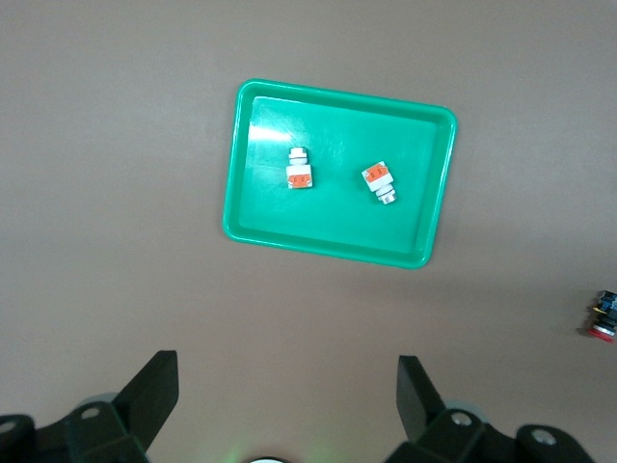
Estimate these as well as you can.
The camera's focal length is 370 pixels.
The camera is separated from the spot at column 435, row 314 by 64 centimeters.
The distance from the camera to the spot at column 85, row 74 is 59 centimeters.
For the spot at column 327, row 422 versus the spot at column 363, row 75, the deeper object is the spot at column 327, row 422.
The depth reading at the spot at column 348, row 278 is 63 centimeters.
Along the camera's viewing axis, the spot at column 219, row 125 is 59 centimeters out.
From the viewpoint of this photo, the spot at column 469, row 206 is 60 centimeters away.
